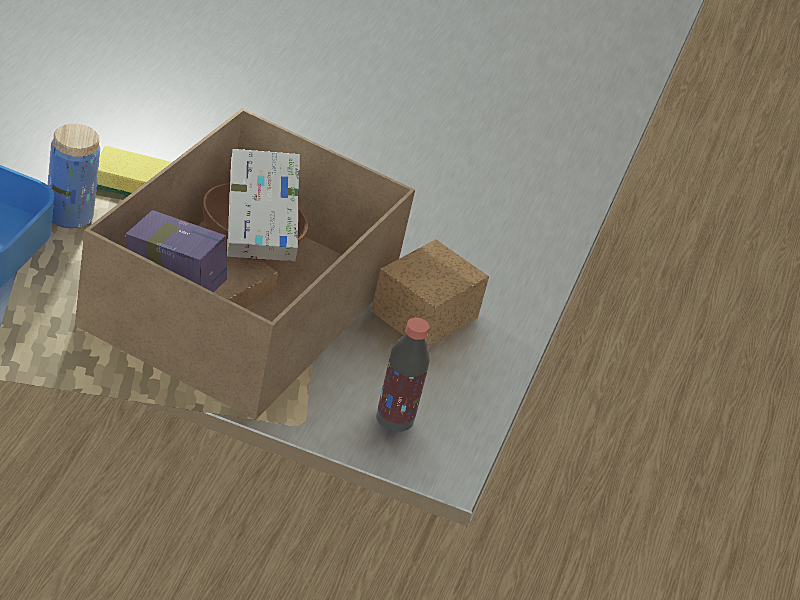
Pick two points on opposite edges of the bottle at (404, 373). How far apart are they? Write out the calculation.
Physical size ≈ 5.1 cm
Opposite edges: (387, 369), (424, 379)
Size in pixels = √((424 - 387)² + (379 - 369)²) = 38 px
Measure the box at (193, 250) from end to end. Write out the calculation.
Physical size ≈ 13.4 cm
Opposite edges: (138, 223), (226, 267)
Size in pixels = √((226 - 138)² + (267 - 223)²) = 98 px
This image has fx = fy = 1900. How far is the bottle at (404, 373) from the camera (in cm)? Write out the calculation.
Depth = focal length × physical size / size in pixels = 1900 × 5.1 / 38 = 255.0 cm
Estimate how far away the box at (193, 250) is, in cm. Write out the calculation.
Depth = focal length × physical size / size in pixels = 1900 × 13.4 / 98 = 259.8 cm
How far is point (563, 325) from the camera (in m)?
4.068
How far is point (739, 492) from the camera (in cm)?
375.9
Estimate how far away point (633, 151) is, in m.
3.273
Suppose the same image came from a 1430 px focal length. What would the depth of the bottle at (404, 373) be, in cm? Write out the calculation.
Depth = focal length × physical size / size in pixels = 1430 × 5.1 / 38 = 191.9 cm
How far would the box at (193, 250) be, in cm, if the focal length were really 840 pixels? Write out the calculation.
Depth = focal length × physical size / size in pixels = 840 × 13.4 / 98 = 114.9 cm
